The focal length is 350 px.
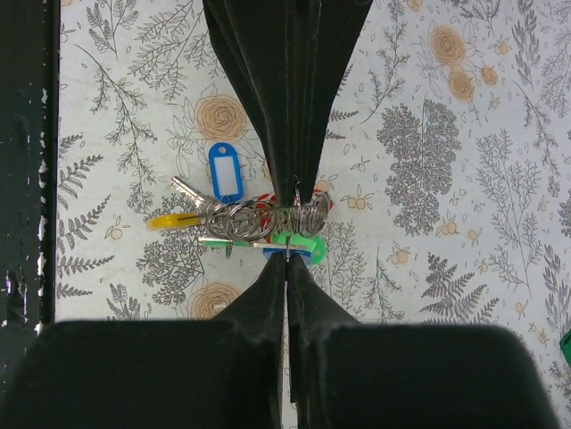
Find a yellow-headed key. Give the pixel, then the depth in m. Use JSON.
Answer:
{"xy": [174, 221], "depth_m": 0.157}

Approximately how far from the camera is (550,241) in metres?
0.355

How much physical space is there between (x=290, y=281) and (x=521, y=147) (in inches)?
13.94

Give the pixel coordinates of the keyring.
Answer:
[268, 214]

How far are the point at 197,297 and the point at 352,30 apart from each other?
213 millimetres

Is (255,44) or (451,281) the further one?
(451,281)

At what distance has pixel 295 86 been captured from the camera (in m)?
0.107

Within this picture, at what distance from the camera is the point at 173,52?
26.8cm

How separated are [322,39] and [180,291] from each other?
0.684 feet

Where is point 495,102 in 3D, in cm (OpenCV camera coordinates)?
(21.0, -11.8, 35.1)

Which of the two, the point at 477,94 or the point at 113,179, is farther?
the point at 477,94

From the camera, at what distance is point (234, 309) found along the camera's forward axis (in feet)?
0.283

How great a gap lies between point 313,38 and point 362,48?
0.248 meters

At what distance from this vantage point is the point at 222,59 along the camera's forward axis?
136 mm

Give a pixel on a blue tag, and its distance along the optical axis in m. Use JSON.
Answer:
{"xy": [226, 172], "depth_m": 0.267}

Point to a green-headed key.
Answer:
[303, 243]

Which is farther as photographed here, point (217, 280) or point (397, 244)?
point (397, 244)

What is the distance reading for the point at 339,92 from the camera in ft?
0.996

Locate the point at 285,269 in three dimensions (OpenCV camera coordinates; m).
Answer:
(-0.001, 0.018, 0.123)

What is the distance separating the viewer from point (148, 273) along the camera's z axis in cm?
25.0

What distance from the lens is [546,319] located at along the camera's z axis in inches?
13.62
